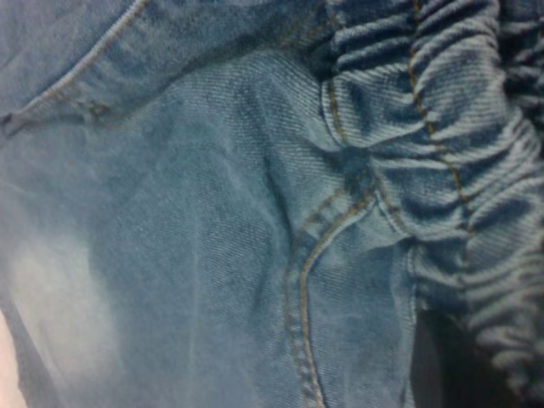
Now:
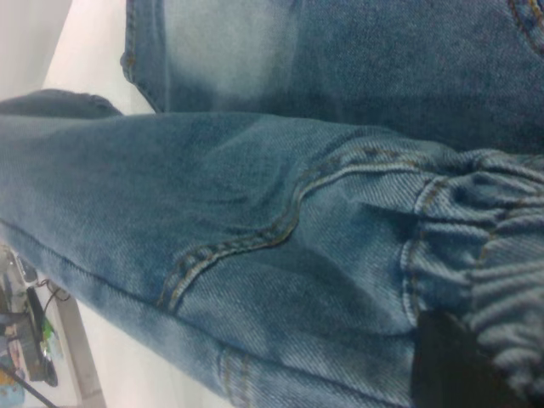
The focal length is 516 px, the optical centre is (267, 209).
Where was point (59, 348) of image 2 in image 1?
out of view
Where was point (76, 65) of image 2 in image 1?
out of view
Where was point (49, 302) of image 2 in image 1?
out of view
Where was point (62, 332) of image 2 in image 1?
out of view
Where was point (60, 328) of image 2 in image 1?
out of view
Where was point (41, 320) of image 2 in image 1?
out of view
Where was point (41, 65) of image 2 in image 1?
out of view
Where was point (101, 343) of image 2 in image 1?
out of view
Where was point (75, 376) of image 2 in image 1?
out of view
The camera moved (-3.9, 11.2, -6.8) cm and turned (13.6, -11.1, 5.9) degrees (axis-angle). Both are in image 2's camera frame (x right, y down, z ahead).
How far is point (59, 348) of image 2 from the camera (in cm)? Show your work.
Same point in image 1: out of view, so can't triangulate
Depth ≈ 183.6 cm
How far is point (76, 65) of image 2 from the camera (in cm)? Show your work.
Same point in image 1: out of view, so can't triangulate
Depth ≈ 62.3 cm
